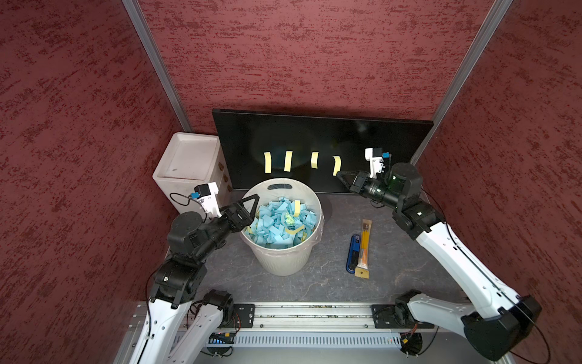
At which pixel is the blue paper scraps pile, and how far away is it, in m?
(285, 223), 0.740 m
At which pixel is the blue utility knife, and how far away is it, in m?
(352, 258), 0.859 m
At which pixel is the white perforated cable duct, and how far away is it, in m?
(237, 339), 0.716 m
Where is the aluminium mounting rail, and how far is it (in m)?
(271, 317), 0.766 m
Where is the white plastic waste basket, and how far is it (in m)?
(284, 230), 0.713 m
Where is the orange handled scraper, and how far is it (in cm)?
(362, 271), 84.5 cm
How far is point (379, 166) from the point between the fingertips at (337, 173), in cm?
12.5
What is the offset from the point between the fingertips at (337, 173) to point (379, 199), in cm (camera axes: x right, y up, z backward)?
9.4, -7.0, 9.2
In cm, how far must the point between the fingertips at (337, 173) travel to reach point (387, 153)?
15.3
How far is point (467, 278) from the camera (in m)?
0.428
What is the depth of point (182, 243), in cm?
41.5
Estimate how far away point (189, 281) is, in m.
0.435
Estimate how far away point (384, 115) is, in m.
1.047
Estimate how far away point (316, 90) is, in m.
0.944
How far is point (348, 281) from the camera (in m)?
0.829
